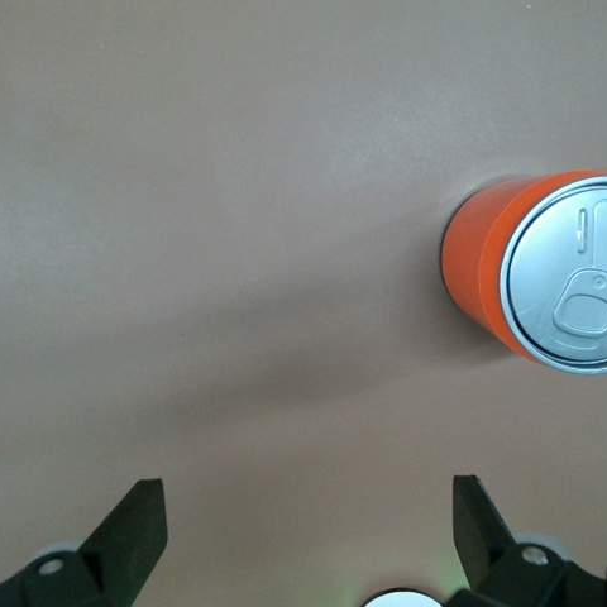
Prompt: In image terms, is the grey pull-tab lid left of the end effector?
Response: No.

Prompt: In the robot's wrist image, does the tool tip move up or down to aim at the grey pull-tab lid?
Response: Up.

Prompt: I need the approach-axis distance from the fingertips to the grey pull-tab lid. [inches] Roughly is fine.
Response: 10 inches.

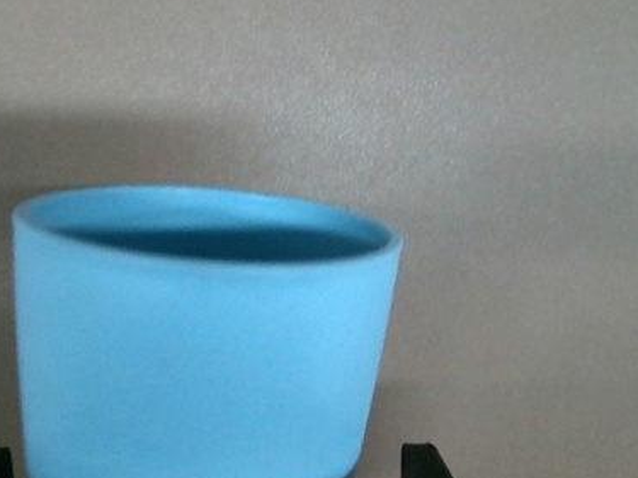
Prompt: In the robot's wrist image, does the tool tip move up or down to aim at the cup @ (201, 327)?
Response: Up.

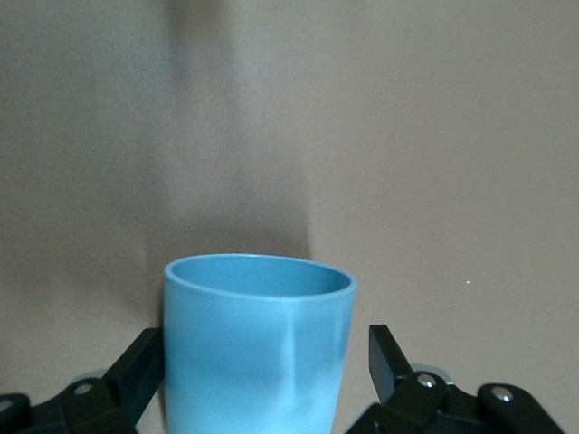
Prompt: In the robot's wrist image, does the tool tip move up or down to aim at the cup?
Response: Up.

